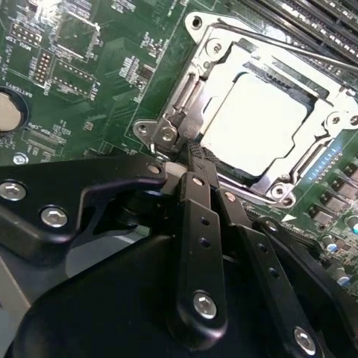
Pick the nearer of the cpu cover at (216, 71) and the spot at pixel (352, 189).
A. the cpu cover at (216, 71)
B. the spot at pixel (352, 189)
A
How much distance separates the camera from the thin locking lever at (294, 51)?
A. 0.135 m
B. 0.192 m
A
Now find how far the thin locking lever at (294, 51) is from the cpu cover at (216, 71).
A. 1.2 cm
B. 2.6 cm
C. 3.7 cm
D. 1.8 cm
C
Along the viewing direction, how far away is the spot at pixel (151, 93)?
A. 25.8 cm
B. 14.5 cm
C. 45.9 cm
B
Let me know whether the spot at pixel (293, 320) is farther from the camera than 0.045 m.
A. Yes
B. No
A
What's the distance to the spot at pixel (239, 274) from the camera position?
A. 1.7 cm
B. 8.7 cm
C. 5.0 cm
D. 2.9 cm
B
